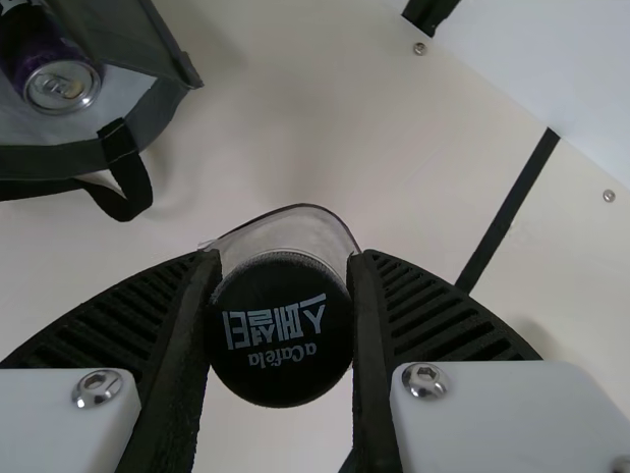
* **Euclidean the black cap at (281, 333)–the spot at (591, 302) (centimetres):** 43.8
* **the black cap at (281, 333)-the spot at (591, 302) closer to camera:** black cap at (281, 333)
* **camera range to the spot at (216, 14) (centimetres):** 38.2
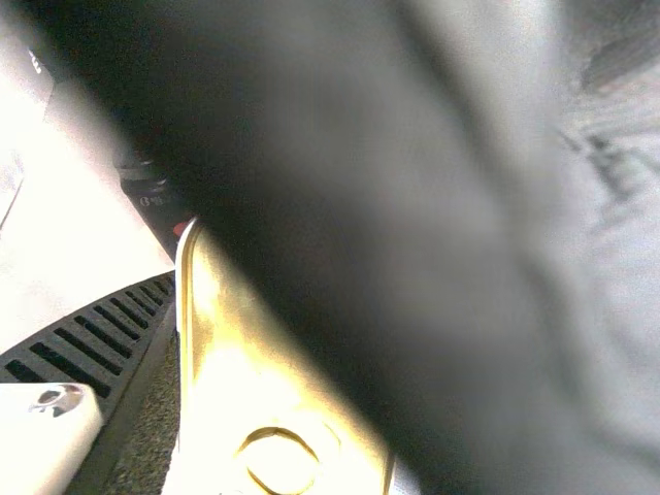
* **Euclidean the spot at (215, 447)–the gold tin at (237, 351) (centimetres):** 2.4
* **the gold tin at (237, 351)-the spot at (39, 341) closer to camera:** spot at (39, 341)
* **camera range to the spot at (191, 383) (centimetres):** 9.7
